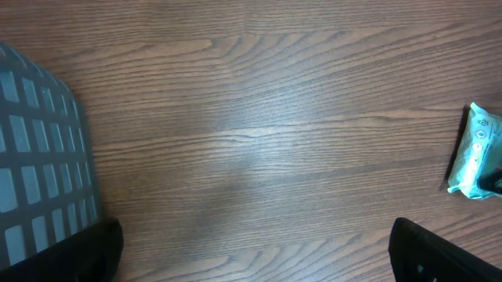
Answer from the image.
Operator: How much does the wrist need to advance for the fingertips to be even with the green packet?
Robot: About 9.0 inches
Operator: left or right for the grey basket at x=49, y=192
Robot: Left
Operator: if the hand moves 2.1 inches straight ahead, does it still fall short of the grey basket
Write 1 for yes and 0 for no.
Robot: 1
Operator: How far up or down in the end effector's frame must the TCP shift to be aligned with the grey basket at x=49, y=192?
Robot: 2.0 inches down
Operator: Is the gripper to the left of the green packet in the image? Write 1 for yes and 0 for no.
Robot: 1
